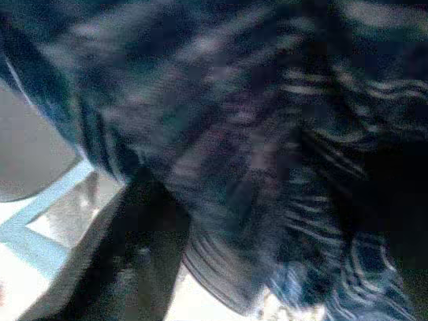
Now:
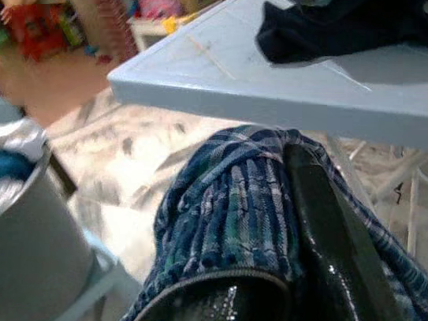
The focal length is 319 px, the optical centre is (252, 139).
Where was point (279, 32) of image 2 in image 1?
out of view
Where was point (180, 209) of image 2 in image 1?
on the gripper
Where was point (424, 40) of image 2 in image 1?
out of view
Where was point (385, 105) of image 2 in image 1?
out of view
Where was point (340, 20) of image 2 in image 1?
out of view
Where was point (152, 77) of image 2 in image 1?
out of view
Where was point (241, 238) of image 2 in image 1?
moved
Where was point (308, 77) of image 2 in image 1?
out of view
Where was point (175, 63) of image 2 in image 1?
out of view
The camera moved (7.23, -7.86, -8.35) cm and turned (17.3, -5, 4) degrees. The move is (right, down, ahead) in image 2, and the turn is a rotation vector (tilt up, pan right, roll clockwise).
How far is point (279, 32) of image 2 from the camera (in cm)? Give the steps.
Same point in image 1: out of view, so can't triangulate
Depth by eye ≈ 41.6 cm
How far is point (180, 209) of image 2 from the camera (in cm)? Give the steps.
Same point in image 1: it moves with the camera, so can't triangulate
Depth by eye ≈ 7.5 cm
